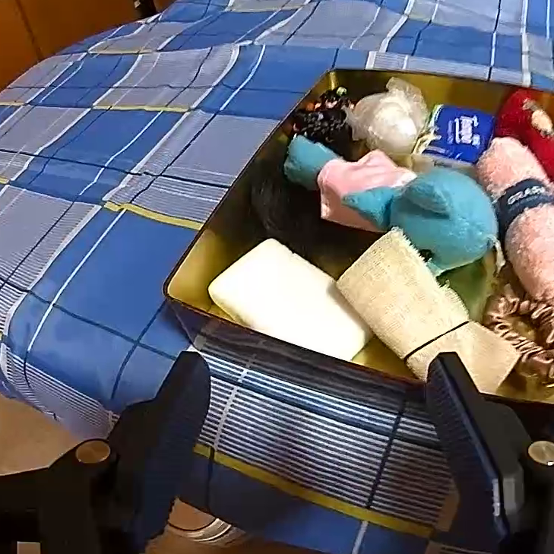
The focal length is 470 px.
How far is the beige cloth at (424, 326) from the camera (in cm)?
25.7
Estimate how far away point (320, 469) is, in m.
0.231
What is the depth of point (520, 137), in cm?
33.6
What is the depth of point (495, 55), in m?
0.498
